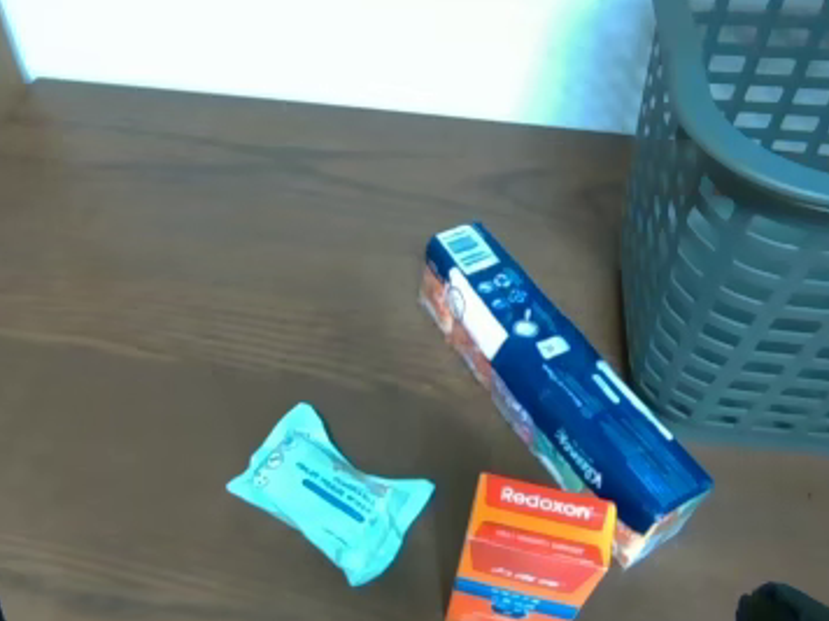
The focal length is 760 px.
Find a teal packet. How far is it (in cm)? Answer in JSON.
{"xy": [352, 508], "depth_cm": 48.7}
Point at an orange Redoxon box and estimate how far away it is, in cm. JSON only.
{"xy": [539, 540], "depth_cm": 36.3}
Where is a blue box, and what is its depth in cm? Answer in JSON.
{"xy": [576, 412], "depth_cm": 48.8}
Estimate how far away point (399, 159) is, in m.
0.749
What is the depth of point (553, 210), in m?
0.702
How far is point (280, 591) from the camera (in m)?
0.495
